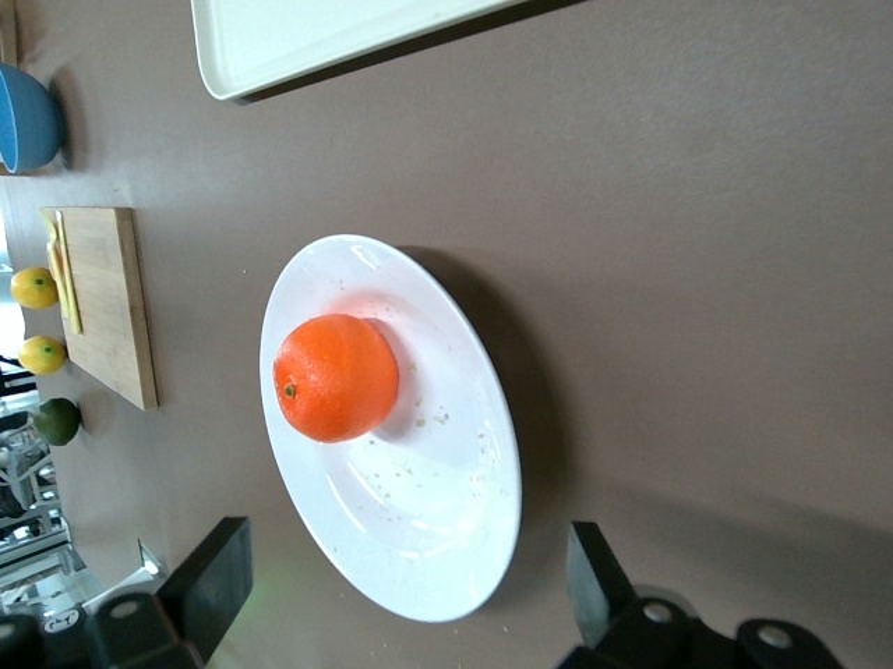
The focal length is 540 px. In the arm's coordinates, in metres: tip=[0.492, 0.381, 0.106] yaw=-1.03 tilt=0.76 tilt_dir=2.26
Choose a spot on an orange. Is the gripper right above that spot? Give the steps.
Orange: pixel (336, 375)
Going straight down, the gripper lands at: (596, 426)
Error right in the image ≈ -0.121 m
Error up in the image ≈ 0.013 m
Image right, in the arm's axes = (cos(yaw), sin(yaw)) = (cos(-1.03), sin(-1.03)) = (0.515, -0.857)
Image up, in the arm's axes = (-sin(yaw), cos(yaw)) = (0.857, 0.515)
Move = error right × image right + error up × image up = -0.121 × (0.515, -0.857) + 0.013 × (0.857, 0.515) = (-0.051, 0.110) m
Target = tip + move = (0.492, 0.381) + (-0.051, 0.110) = (0.441, 0.491) m
Distance to move = √((-0.051)² + 0.110²) = 0.121 m
Lined up (within 0.02 m)? 0.121 ≥ 0.02, so no
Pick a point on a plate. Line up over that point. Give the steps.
Plate: pixel (410, 505)
Going straight down, the gripper lands at: (596, 426)
Error right in the image ≈ -0.114 m
Error up in the image ≈ -0.079 m
Image right, in the arm's axes = (cos(yaw), sin(yaw)) = (cos(-1.03), sin(-1.03)) = (0.515, -0.857)
Image up, in the arm's axes = (-sin(yaw), cos(yaw)) = (0.857, 0.515)
Move = error right × image right + error up × image up = -0.114 × (0.515, -0.857) + (-0.079) × (0.857, 0.515) = (-0.126, 0.057) m
Target = tip + move = (0.492, 0.381) + (-0.126, 0.057) = (0.366, 0.438) m
Distance to move = √((-0.126)² + 0.057²) = 0.138 m
Already lined up (within 0.02 m)? 0.138 ≥ 0.02, so no
